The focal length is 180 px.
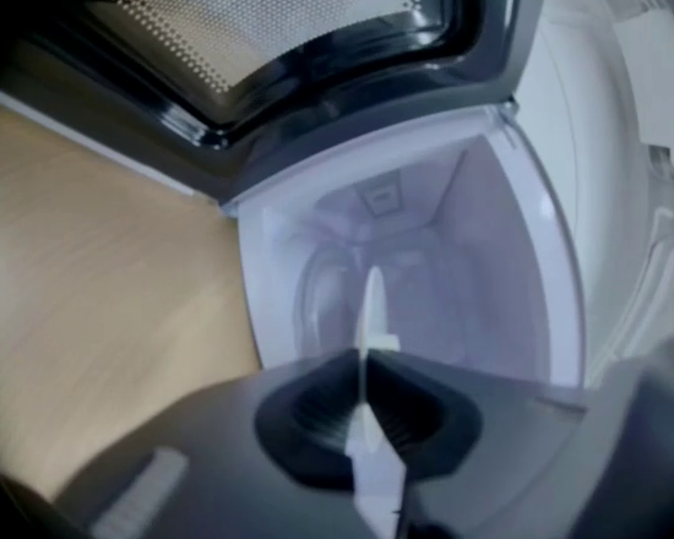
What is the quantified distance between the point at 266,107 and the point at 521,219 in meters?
0.16

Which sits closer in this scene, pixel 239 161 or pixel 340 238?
pixel 239 161

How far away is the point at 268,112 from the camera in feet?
0.26

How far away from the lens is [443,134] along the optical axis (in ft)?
0.29

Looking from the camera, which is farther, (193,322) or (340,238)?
(340,238)

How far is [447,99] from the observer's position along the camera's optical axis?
2.75 inches

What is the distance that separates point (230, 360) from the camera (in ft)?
0.43

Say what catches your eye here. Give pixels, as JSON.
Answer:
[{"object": "tabletop", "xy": [76, 275]}, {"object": "plate", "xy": [370, 300]}, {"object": "door", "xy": [272, 17]}, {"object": "microwave", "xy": [505, 262]}]

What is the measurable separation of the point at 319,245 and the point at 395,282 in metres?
0.18

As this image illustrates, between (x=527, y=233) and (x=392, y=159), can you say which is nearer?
(x=527, y=233)

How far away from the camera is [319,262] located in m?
0.21

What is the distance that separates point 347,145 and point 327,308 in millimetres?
146

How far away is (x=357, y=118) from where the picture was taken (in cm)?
8.6

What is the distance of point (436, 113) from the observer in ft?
0.26

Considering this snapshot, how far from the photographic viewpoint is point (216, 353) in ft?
0.40

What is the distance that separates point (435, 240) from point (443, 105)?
0.27 metres

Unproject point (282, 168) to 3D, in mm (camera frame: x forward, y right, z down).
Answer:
(117, -39, -69)

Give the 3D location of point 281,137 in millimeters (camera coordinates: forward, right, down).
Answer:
(95, -35, -78)
